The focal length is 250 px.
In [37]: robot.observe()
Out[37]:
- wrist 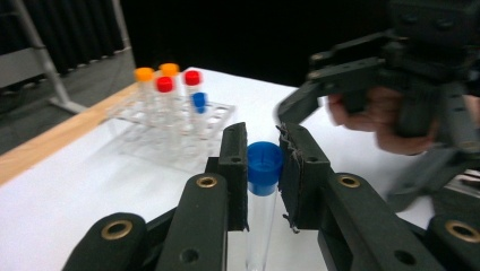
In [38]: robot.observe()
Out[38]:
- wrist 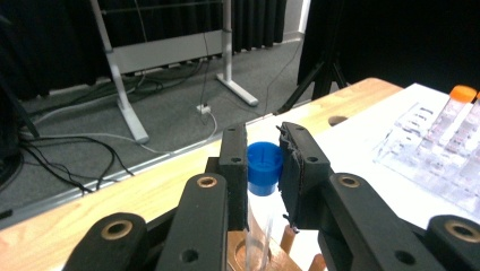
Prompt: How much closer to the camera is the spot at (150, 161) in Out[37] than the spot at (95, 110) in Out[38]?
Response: 1225 mm

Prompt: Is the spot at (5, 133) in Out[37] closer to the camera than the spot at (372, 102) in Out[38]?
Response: No

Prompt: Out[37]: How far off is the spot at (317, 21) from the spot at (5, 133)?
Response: About 1752 mm

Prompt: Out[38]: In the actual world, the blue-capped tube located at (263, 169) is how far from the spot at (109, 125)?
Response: About 1565 mm

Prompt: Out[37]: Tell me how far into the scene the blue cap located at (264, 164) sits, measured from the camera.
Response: About 89 mm

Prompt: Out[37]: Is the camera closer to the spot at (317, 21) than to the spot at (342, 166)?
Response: No

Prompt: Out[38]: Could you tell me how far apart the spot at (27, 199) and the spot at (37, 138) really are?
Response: About 444 mm

